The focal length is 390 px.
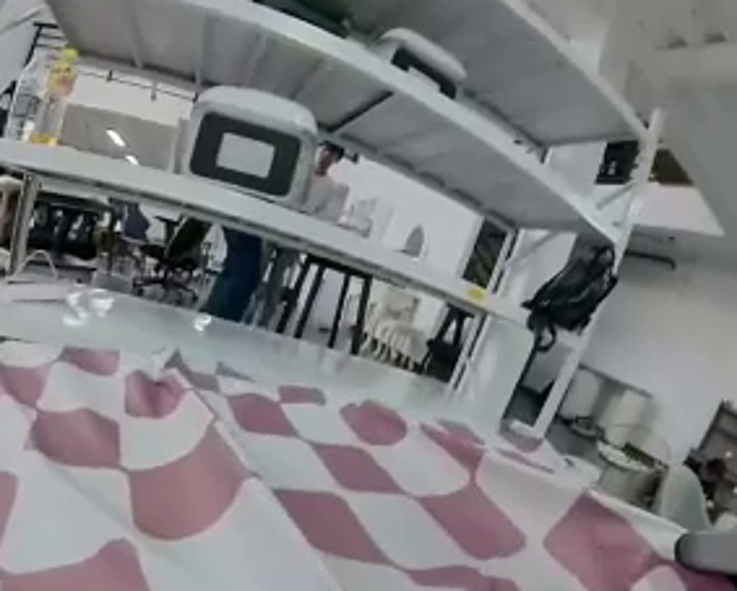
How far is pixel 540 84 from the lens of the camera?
145.4 cm

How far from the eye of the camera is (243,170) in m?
0.915

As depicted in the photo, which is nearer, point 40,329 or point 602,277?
point 40,329

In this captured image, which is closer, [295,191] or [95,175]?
[95,175]

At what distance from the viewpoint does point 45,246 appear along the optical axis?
5.374 ft

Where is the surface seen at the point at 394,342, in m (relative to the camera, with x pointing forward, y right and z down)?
(4.500, 0.300, 0.524)

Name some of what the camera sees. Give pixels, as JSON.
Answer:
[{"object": "cloth", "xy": [113, 514]}, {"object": "white shelving rack", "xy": [300, 45]}]

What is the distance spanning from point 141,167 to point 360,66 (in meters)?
0.554

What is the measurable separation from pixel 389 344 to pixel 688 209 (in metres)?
3.758

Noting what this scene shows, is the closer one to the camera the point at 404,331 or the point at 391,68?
the point at 391,68

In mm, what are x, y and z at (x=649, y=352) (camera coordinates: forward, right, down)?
(4408, 3542, 523)

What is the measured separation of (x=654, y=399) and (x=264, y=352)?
490.8cm

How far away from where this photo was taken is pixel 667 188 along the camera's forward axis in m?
4.178

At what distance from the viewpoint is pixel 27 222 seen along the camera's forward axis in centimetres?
115.3

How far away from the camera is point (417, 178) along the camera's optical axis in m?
1.746

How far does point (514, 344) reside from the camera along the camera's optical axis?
1933mm

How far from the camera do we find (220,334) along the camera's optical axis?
4.034 ft

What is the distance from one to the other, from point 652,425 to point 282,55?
5141 mm
